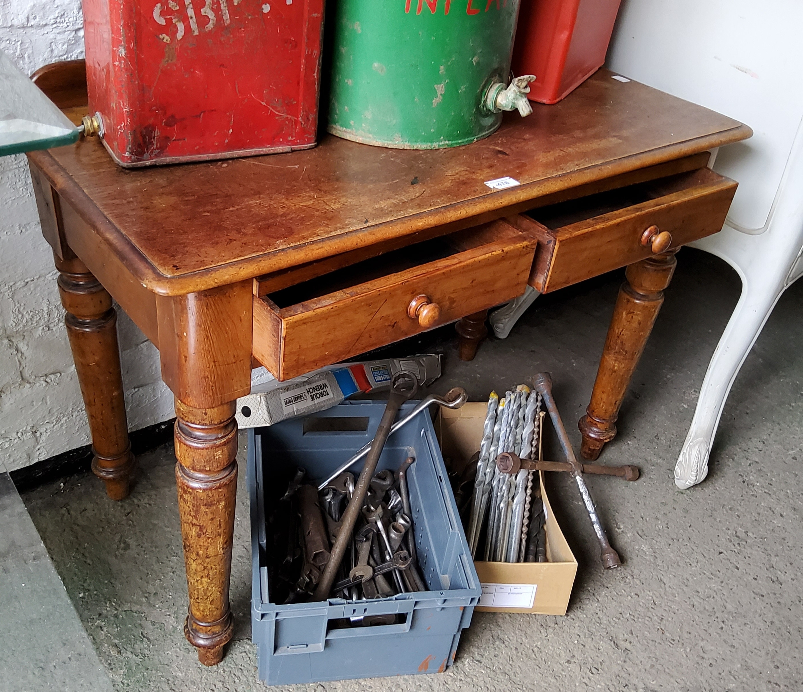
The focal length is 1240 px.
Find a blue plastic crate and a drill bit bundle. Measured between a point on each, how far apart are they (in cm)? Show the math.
Blue plastic crate: at (435, 541), depth ≈ 242.3 cm
Drill bit bundle: at (507, 490), depth ≈ 253.5 cm
Offset in the image plane ≈ 17.3 cm
Depth offset = 253.5 − 242.3 = 11.2 cm
Straight-line distance = √(offset in the image plane² + depth offset²) = √(17.3² + 11.2²) = 20.6 cm
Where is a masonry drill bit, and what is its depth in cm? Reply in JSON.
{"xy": [511, 479], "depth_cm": 254.4}
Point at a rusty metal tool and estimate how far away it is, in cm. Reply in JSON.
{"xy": [360, 488], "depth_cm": 237.6}
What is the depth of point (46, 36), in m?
2.15
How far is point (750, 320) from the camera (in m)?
2.57
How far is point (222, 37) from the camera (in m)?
1.92
